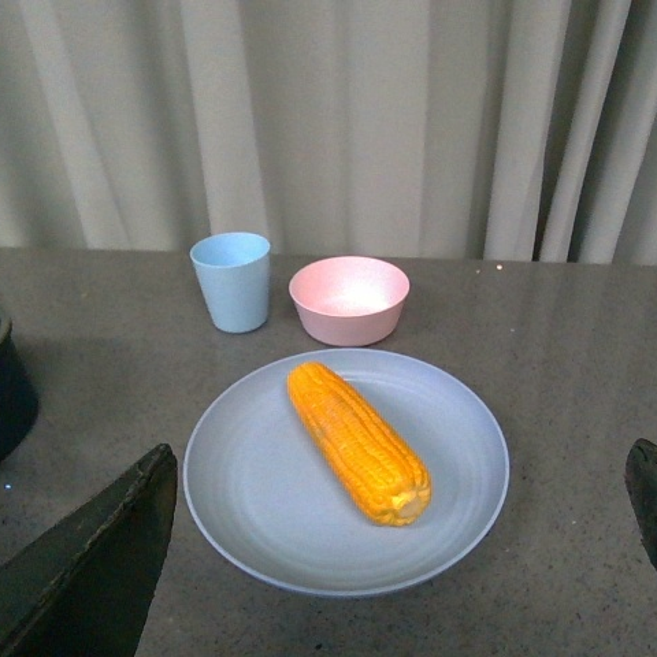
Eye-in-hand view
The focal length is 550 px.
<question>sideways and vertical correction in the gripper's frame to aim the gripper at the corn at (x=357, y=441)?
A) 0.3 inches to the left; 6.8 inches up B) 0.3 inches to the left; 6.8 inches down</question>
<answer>B</answer>
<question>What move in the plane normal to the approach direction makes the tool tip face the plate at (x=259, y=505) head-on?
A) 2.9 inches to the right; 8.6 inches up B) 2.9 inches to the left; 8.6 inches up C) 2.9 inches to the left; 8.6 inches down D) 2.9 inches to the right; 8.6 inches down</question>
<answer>C</answer>
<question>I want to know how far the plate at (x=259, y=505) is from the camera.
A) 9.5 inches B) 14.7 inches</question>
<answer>B</answer>
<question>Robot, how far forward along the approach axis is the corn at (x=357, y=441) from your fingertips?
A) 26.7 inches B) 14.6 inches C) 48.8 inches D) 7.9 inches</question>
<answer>D</answer>
